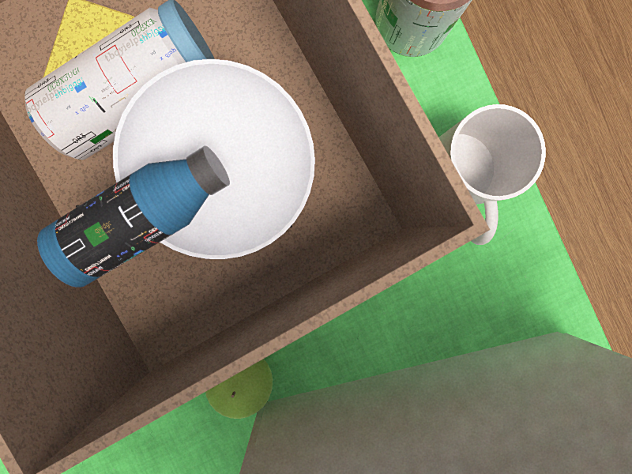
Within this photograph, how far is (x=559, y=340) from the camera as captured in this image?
47.5cm

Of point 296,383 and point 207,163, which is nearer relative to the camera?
point 207,163

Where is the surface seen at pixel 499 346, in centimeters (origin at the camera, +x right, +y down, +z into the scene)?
(18.3, 10.9, 50.1)

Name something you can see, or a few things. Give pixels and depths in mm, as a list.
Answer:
- bowl [240, 138]: 398 mm
- bottle [129, 216]: 315 mm
- jar [110, 79]: 393 mm
- mug [495, 156]: 489 mm

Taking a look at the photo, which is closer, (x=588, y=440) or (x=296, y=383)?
(x=588, y=440)

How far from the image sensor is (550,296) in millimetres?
504

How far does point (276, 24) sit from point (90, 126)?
0.207 meters

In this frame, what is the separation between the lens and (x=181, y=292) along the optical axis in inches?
19.52

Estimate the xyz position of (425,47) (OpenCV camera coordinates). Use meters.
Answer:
(0.103, -0.178, 0.472)

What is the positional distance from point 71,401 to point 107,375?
64 mm

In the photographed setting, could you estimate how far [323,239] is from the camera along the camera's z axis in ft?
1.632

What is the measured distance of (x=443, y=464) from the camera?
0.301m

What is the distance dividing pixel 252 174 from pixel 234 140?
30mm

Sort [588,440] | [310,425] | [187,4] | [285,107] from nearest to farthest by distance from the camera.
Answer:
[588,440], [285,107], [310,425], [187,4]

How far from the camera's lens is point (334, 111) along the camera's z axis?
0.497 m

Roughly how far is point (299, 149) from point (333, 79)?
7.9cm

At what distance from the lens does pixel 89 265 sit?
0.328 metres

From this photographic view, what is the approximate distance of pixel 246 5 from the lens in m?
0.495
